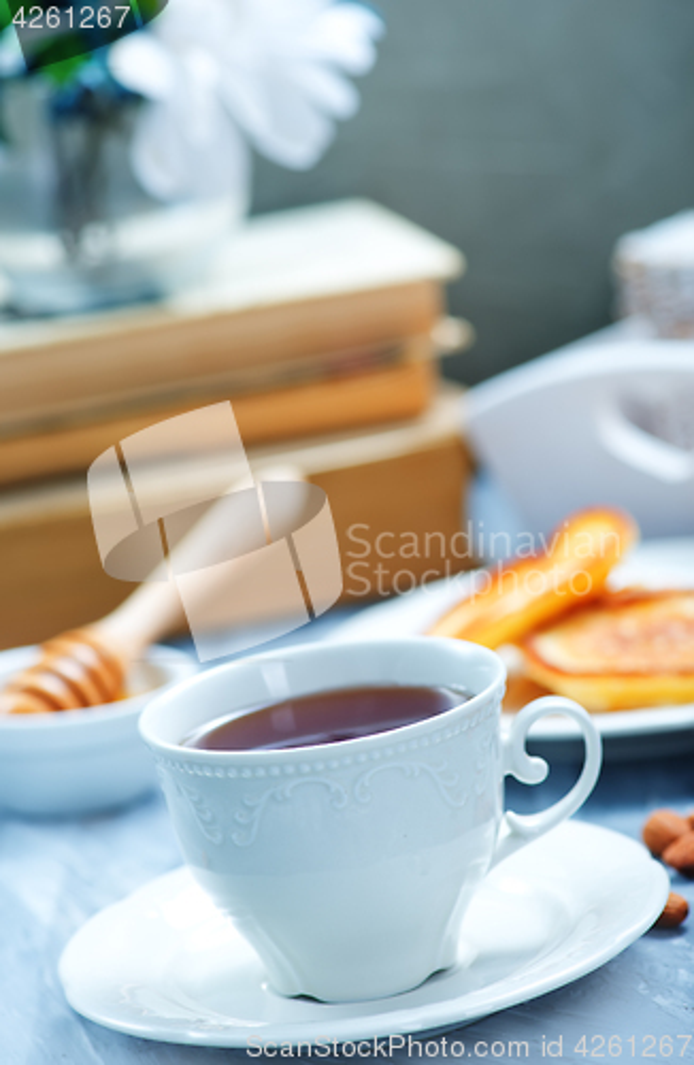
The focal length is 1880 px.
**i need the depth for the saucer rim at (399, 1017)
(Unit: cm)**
42.6 centimetres

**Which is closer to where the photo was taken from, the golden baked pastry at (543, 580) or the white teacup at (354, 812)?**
The white teacup

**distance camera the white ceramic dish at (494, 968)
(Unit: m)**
0.462 metres

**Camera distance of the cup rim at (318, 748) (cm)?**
43.8 centimetres

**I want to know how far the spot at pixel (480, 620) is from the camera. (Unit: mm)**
650 millimetres

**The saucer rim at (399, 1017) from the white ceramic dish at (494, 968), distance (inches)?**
1.7 inches

